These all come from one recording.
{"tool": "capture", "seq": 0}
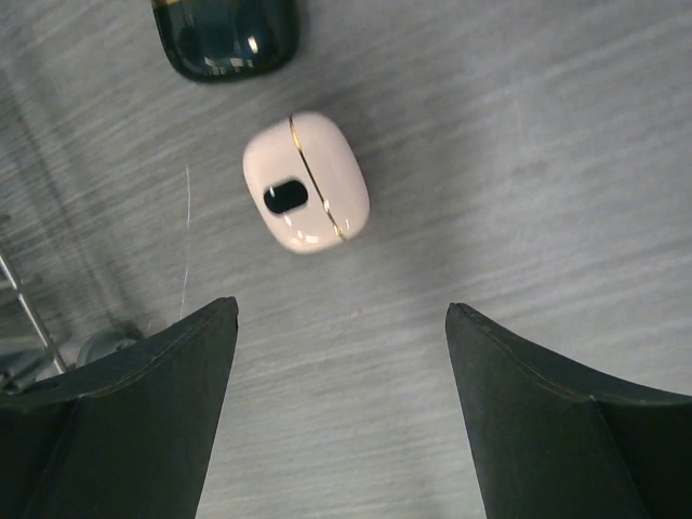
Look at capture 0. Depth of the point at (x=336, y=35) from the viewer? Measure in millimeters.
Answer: 163 millimetres
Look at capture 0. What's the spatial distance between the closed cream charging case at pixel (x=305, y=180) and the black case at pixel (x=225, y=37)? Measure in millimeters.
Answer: 57 millimetres
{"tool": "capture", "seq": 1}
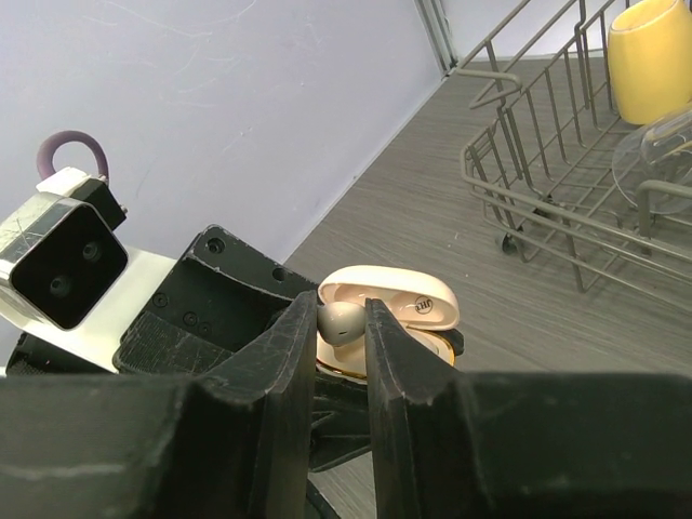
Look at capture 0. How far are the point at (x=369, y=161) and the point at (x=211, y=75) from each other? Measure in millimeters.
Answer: 69 millimetres
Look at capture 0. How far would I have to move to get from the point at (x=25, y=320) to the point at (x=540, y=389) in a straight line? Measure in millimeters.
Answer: 272 millimetres
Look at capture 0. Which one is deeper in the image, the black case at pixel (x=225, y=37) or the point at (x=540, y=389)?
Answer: the black case at pixel (x=225, y=37)
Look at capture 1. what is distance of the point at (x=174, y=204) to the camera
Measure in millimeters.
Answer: 616 millimetres
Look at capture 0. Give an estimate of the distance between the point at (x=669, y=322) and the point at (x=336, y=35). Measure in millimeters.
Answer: 183 millimetres
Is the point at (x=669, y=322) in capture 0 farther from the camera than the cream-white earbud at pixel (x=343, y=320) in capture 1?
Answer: yes
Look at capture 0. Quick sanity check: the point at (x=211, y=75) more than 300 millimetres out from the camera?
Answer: no
